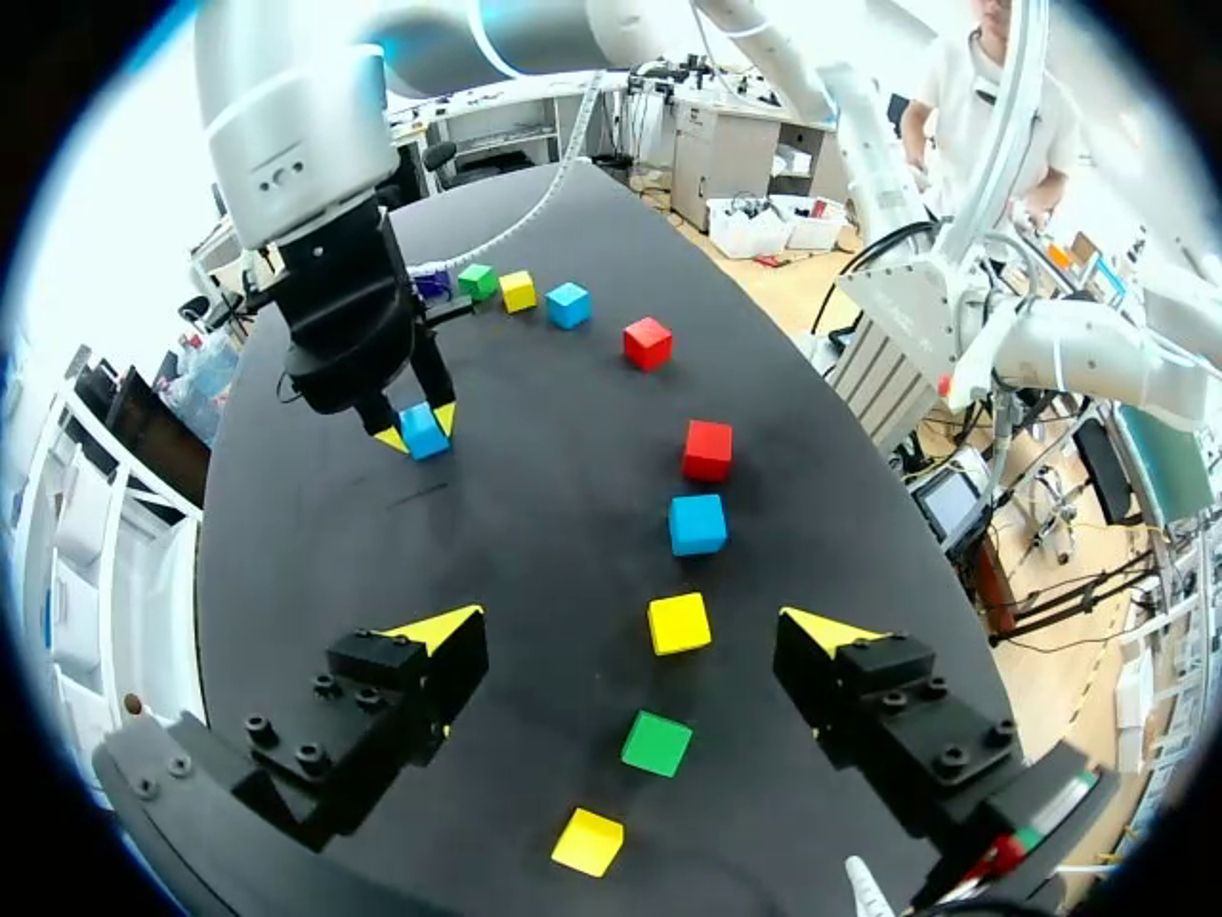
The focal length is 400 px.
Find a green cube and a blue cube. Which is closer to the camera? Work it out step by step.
Green cube: pixel (655, 746), depth: about 17.8 cm
Blue cube: pixel (697, 520), depth: about 24.4 cm
Depths: 17.8 < 24.4
Closer: green cube
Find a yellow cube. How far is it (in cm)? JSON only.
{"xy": [676, 619], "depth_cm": 21.4}
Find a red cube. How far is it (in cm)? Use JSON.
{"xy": [646, 339], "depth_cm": 32.3}
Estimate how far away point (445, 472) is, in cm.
29.2
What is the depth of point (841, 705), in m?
0.064
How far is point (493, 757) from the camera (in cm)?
19.3
